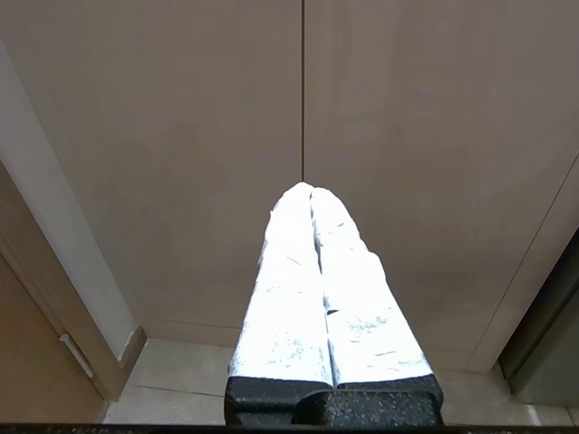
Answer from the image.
Between the point at [561, 29] and the closed cabinet doors at [190, 151], the one that comes first in depth is the point at [561, 29].
In this photo, of the point at [140, 239] and the point at [297, 164], the more distant one is the point at [140, 239].
The range from the camera to the point at [527, 90] is 0.611 m.
